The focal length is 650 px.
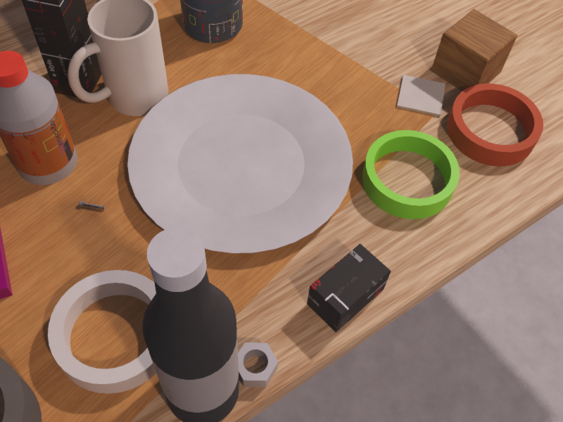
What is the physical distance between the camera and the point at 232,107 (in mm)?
692

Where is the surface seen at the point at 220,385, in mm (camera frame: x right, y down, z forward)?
(-42, 121, 451)

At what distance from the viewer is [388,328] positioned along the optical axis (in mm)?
1586

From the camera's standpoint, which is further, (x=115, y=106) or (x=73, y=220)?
(x=115, y=106)

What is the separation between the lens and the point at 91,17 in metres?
0.619

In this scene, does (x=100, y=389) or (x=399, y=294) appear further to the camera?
(x=399, y=294)

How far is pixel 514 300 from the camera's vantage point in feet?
5.381

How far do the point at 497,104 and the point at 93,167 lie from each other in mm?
437

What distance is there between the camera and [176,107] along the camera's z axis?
68.0 centimetres

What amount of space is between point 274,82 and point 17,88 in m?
0.267

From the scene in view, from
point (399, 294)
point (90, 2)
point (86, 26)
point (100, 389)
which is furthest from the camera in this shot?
point (90, 2)

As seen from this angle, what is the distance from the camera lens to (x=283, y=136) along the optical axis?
2.221ft

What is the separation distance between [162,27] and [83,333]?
1.262 feet

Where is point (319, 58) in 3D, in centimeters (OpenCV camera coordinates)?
(4.3, -17.5, 74.6)

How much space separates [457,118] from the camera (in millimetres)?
675

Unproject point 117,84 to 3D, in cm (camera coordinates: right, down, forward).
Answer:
(-16.5, -12.7, 65.1)

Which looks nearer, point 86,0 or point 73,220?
point 73,220

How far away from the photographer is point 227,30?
73.7 cm

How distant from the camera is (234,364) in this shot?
0.456 meters

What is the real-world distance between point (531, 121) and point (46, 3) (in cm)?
49.6

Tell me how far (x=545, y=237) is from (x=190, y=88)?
134.2 cm

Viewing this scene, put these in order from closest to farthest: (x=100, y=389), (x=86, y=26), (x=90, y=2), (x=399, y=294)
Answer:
1. (x=100, y=389)
2. (x=399, y=294)
3. (x=86, y=26)
4. (x=90, y=2)

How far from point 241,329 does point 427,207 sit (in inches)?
8.27
